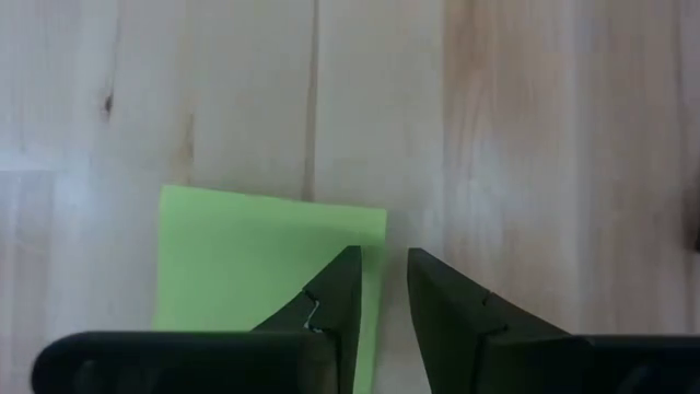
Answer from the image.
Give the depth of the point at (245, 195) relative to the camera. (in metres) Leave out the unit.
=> 0.119
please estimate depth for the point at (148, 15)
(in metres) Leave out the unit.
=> 0.130
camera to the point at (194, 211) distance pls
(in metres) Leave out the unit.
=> 0.120
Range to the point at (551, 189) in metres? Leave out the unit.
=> 0.116
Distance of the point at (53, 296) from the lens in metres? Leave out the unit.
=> 0.125
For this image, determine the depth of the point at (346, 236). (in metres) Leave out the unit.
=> 0.116
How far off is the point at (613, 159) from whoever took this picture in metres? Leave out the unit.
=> 0.115
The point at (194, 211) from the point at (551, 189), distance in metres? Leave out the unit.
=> 0.119
